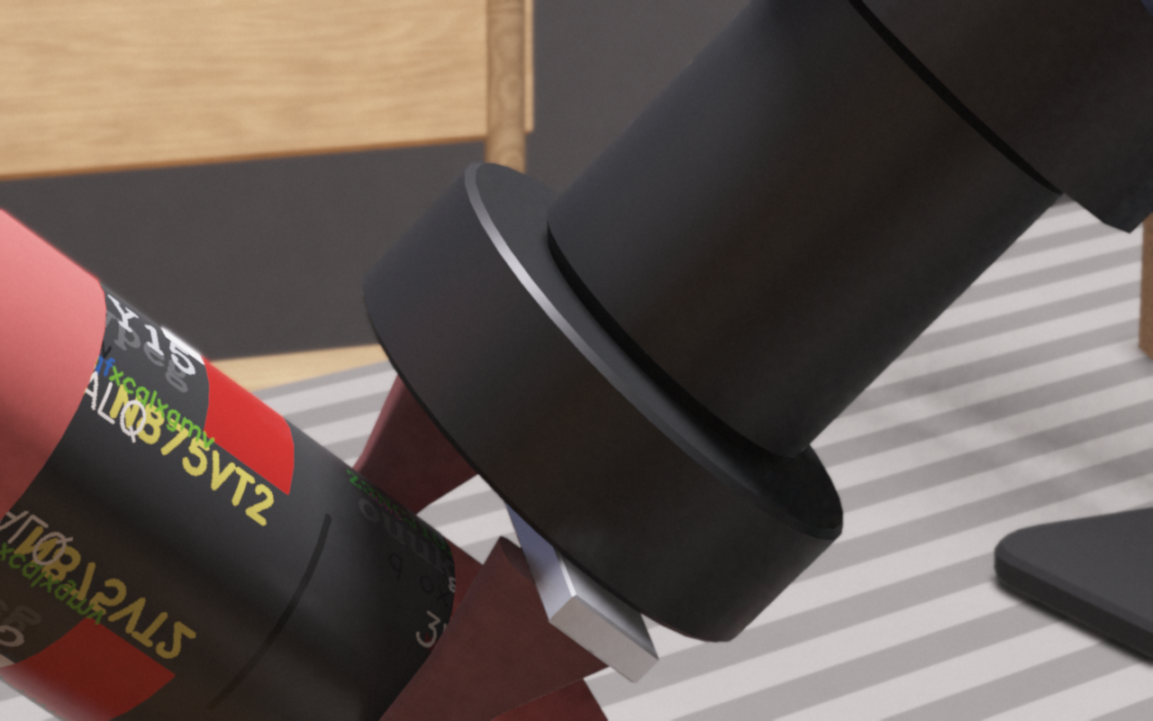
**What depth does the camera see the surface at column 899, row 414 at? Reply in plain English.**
That's 1.322 metres.

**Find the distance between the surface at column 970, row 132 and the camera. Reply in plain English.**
About 0.598 metres from the camera.

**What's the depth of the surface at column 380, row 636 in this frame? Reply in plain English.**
It's roughly 0.625 metres from the lens.

